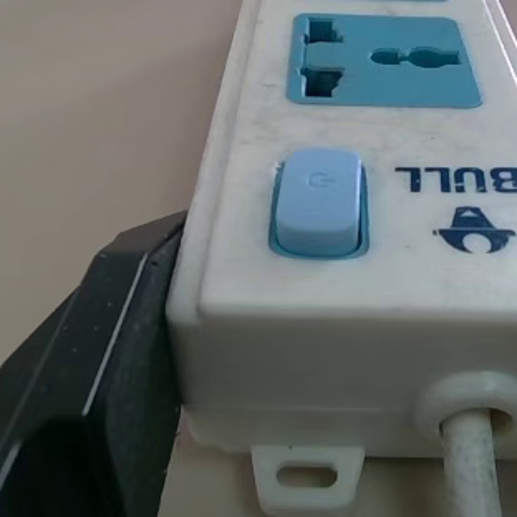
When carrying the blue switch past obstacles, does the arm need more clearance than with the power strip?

no

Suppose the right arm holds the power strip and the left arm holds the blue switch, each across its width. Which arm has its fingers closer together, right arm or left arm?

left arm

